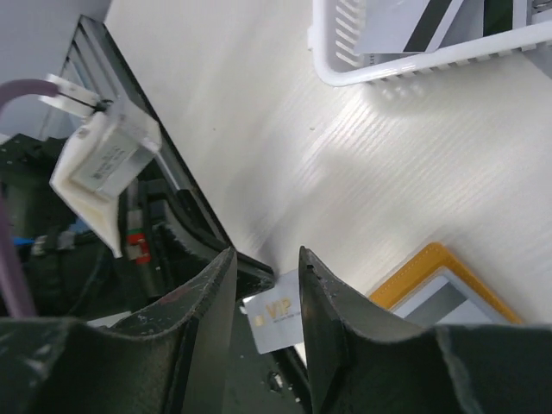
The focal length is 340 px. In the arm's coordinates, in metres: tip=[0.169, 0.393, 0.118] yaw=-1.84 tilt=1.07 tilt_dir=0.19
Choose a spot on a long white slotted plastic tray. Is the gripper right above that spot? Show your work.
Long white slotted plastic tray: pixel (338, 19)
Where the gripper would land: (364, 244)
Error right in the picture ~ -0.002 m
Error up in the picture ~ 0.143 m
Picture right, in the arm's axes = (cos(yaw), sin(yaw)) = (cos(-1.84), sin(-1.84)) = (-0.266, -0.964)
Picture up, in the arm's axes = (-sin(yaw), cos(yaw)) = (0.964, -0.266)
Move = error right * picture right + error up * picture up = -0.002 * (-0.266, -0.964) + 0.143 * (0.964, -0.266) = (0.138, -0.036) m
Goal = tip + move = (0.169, 0.393) + (0.138, -0.036) = (0.307, 0.357) m
Distance to move = sqrt(0.138**2 + (-0.036)**2) = 0.143 m
Lined up (within 0.02 m)? 0.143 >= 0.02, so no
